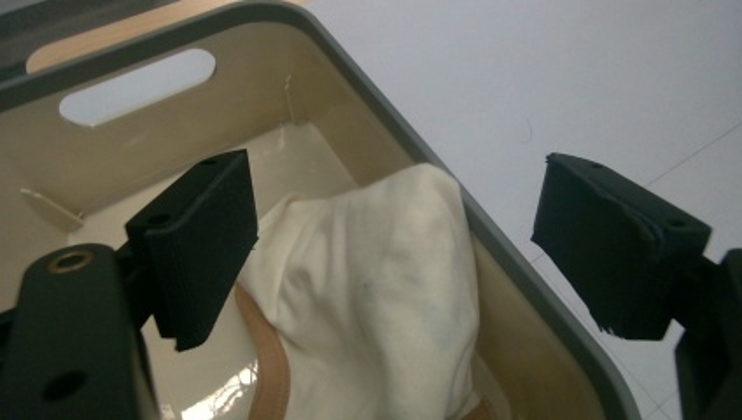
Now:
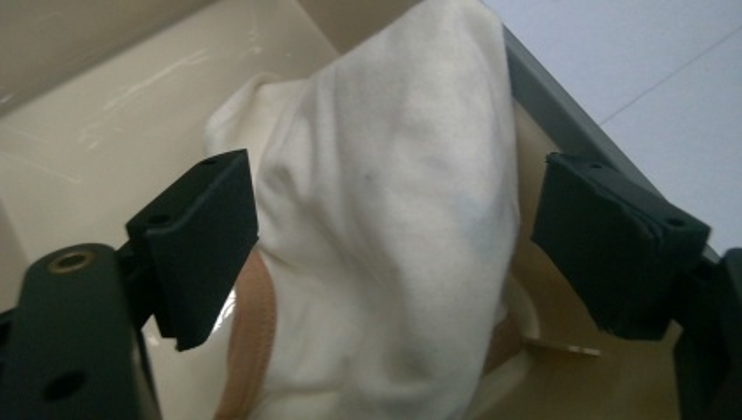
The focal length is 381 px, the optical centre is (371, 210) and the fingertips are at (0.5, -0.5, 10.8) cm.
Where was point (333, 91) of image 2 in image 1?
[345, 218]
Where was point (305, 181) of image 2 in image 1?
[320, 282]
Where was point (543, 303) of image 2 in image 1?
[516, 400]
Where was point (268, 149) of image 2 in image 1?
[293, 253]
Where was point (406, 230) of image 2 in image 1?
[389, 325]
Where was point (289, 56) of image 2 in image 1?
[315, 181]
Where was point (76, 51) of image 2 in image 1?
[153, 168]
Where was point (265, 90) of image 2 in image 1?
[293, 205]
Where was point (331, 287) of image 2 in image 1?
[334, 369]
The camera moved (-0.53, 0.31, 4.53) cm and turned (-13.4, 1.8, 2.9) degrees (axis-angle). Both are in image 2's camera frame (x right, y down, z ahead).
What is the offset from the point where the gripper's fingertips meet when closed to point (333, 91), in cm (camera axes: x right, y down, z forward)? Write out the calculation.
Same point in image 1: (345, 218)
Lens distortion: small
With the camera's turn undone = (345, 218) rotated by (13.4, -1.8, -2.9) degrees = (330, 129)
Shift in y = 129 - 91 = 38 px
Pixels from centre = 129 - 210 = -81 px
Depth = (focal length × move down - pixels from centre × move ahead) / shift = (381 × 0.31 - (-81) × 4.53) / 38 = (118.11 - (-366.93)) / 38 = 485.04 / 38 = 12.8 cm
Right of the camera = (x - centre x) × depth / focal length = (333 - 371) × 12.8 / 381 = -1.3 cm
Down from the camera = (y - centre y) × depth / focal length = (91 - 210) × 12.8 / 381 = -4.0 cm
From the fingertips = (right, down, depth) - fingertips = (-1.3, -4.0, 12.8) - (0.5, -0.5, 10.8) = (-1.8, -3.5, 2.0) cm
Between the fingers? no
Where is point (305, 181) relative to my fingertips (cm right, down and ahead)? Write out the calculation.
Same point in image 1: (320, 282)
Lens distortion: small
With the camera's turn undone = (320, 282) rotated by (13.4, -1.8, -2.9) degrees = (310, 195)
Shift in y = 195 - 181 = 14 px
Pixels from centre = 195 - 210 = -15 px
Depth = (focal length × move down - pixels from centre × move ahead) / shift = (381 × 0.31 - (-15) × 4.53) / 14 = (118.11 - (-67.95)) / 14 = 186.06 / 14 = 13.3 cm
Right of the camera = (x - centre x) × depth / focal length = (305 - 371) × 13.3 / 381 = -2.3 cm
Down from the camera = (y - centre y) × depth / focal length = (181 - 210) × 13.3 / 381 = -1.0 cm
From the fingertips = (right, down, depth) - fingertips = (-2.3, -1.0, 13.3) - (0.5, -0.5, 10.8) = (-2.8, -0.5, 2.5) cm
Between the fingers? no
